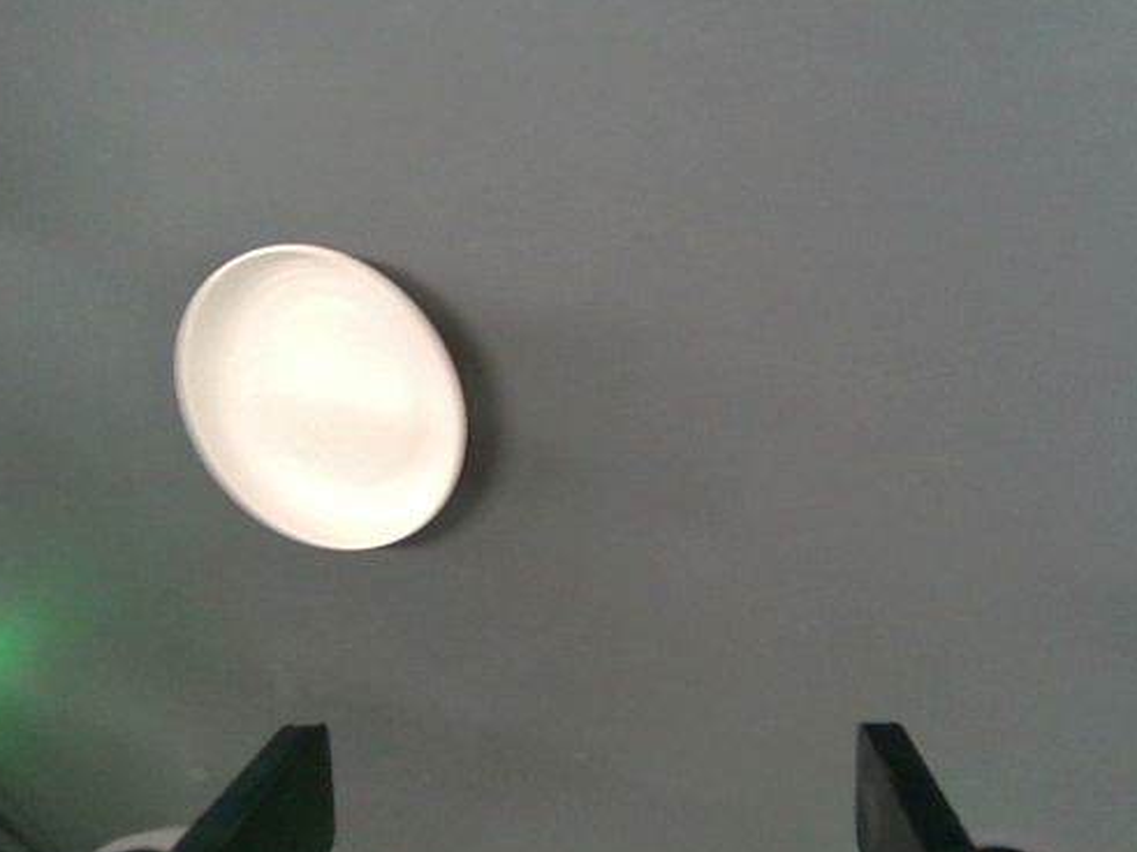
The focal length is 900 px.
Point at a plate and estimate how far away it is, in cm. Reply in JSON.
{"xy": [318, 383], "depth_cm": 57.4}
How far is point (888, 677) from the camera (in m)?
0.55
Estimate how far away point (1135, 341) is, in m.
0.45
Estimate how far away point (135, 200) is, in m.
0.57
